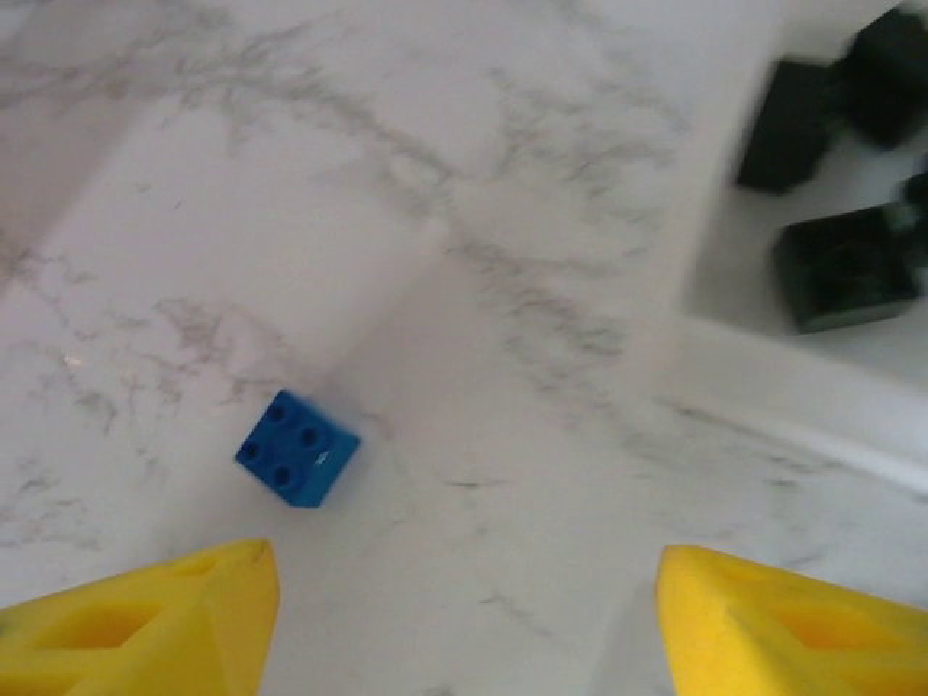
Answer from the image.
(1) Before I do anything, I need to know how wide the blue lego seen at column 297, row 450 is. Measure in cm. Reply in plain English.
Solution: The blue lego seen at column 297, row 450 measures 3.5 cm across.
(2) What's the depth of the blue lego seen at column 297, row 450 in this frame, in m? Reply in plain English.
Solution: The z-distance from the camera to the blue lego seen at column 297, row 450 is 0.201 m.
